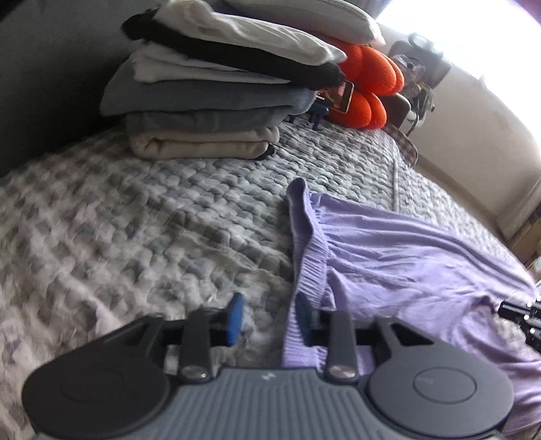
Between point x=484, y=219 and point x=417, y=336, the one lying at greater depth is point x=484, y=219.
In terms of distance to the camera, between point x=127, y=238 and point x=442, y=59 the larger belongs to point x=442, y=59.
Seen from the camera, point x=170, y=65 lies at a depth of 19.5 cm.
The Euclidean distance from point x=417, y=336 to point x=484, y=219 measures 268.3 cm.
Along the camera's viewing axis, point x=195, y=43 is 16.9 cm out.
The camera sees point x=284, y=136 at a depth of 41.1 cm.
